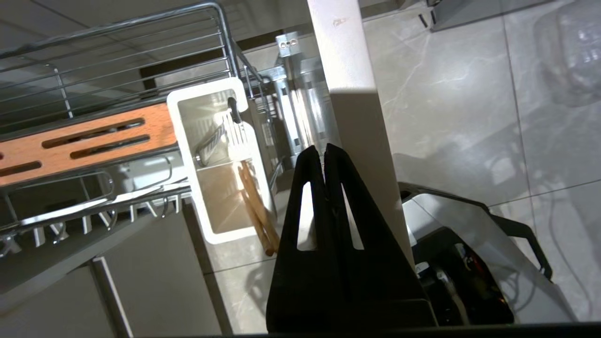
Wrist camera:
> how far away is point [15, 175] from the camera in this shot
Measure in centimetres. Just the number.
34.1
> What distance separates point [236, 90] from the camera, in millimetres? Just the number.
330
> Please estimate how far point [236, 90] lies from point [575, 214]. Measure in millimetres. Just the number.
1075
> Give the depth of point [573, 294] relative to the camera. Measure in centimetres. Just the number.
94.9
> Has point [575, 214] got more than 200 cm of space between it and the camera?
No
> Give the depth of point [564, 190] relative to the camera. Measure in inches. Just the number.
34.6
